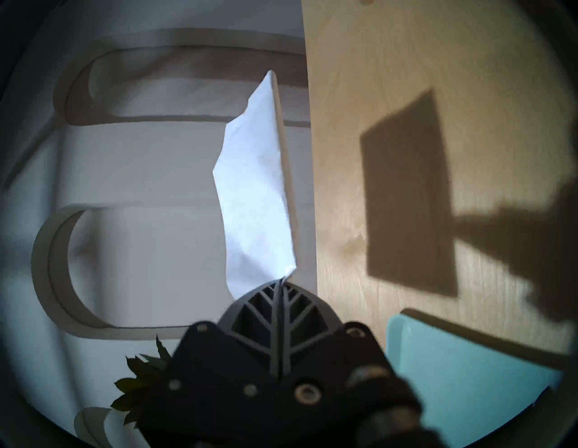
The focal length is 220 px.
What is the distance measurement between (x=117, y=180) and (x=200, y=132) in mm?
576

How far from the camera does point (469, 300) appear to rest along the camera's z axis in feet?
0.488

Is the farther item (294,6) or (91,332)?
(294,6)

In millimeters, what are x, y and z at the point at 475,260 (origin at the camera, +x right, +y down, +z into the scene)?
(143, 28, 146)

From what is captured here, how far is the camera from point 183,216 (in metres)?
1.410

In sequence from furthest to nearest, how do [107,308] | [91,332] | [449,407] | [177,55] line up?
[177,55]
[107,308]
[91,332]
[449,407]

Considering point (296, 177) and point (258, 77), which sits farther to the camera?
point (258, 77)

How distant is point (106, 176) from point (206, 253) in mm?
770

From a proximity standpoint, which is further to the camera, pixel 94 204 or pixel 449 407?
pixel 94 204

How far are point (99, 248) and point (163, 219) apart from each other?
1.554 ft

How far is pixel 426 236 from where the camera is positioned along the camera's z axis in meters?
0.193

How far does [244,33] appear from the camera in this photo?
58.67 inches

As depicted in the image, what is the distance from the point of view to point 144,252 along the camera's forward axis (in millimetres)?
1341

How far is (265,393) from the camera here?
1.98 inches

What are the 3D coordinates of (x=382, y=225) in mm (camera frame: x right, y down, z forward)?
(113, 4, 252)

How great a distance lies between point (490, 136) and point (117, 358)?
66.61 inches

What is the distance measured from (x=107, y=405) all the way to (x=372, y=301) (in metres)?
1.775

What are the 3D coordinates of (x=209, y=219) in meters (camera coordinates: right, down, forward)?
(-0.512, -0.022, 1.449)

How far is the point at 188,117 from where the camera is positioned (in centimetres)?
150.3

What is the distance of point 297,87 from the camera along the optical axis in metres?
1.723

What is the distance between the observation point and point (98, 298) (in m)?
1.245

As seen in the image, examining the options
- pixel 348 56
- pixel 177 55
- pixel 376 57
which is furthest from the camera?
pixel 177 55

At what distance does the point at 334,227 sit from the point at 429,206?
184mm
